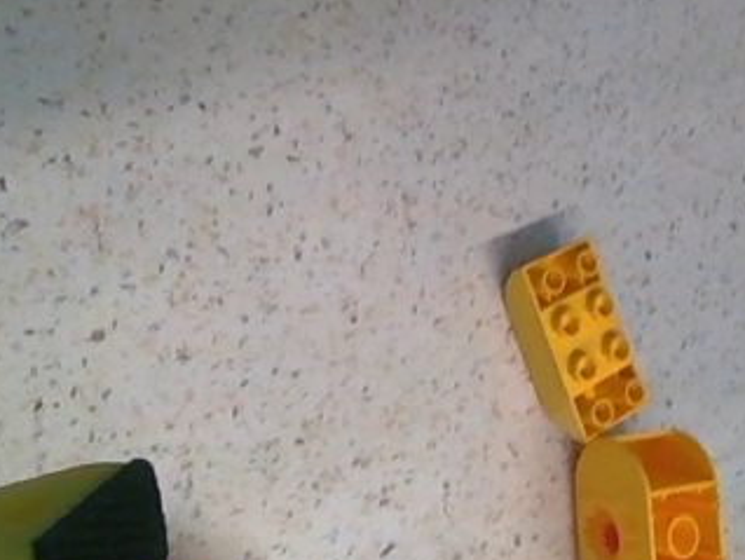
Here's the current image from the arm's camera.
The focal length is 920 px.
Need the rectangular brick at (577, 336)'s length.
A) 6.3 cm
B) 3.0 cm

A

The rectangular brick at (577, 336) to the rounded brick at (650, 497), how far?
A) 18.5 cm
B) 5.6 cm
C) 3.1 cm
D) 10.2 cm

B

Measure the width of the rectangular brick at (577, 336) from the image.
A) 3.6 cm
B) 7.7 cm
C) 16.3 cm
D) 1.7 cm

A

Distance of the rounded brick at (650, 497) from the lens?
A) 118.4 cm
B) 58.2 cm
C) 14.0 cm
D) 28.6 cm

D

